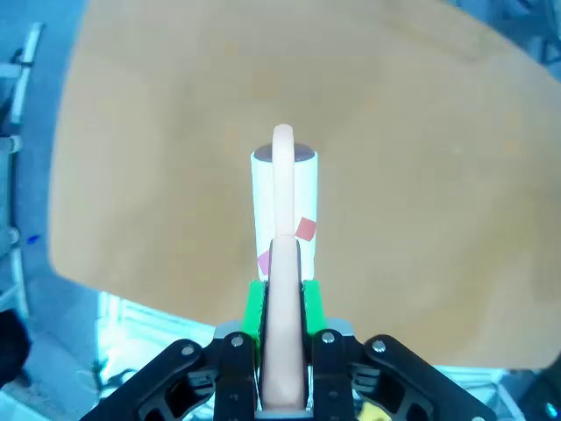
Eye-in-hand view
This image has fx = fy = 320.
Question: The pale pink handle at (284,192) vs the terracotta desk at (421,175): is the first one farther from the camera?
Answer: no

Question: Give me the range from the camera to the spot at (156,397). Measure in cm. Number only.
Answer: 7.4

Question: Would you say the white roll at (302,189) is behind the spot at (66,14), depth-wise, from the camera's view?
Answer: no

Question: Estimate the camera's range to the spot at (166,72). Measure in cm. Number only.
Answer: 37.4

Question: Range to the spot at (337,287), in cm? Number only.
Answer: 46.4

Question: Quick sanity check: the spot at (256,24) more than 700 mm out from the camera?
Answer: no

